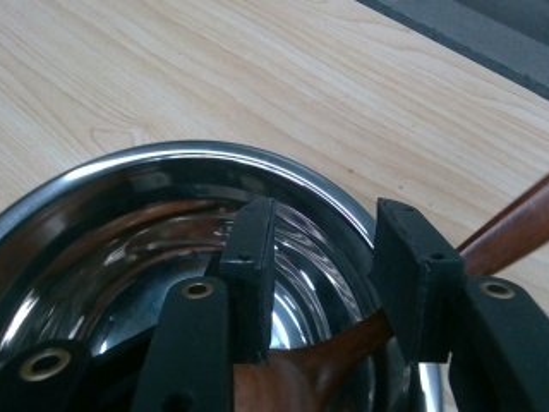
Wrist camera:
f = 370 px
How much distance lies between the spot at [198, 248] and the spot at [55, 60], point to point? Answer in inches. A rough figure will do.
6in

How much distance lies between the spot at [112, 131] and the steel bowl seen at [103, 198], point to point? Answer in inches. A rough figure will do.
3in

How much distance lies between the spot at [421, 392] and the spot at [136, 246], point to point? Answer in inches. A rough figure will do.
4in

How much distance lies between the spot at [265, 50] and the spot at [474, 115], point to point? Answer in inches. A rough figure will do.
5in

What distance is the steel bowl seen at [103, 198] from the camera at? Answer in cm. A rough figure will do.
12cm

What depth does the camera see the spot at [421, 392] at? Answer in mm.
76mm

